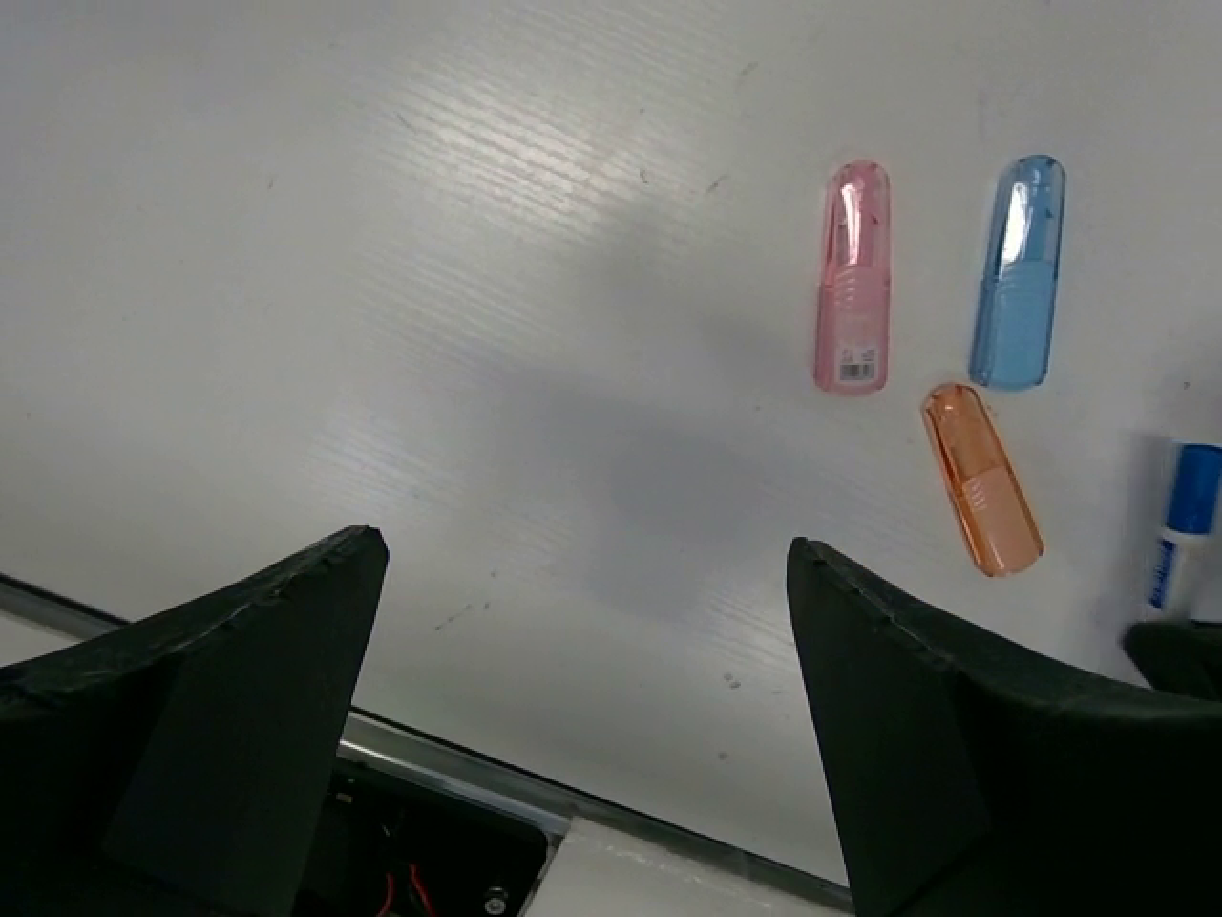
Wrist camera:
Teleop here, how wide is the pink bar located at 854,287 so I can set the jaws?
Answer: 2.5 cm
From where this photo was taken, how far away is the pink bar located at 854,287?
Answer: 27.9 cm
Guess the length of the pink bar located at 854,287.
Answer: 8.5 cm
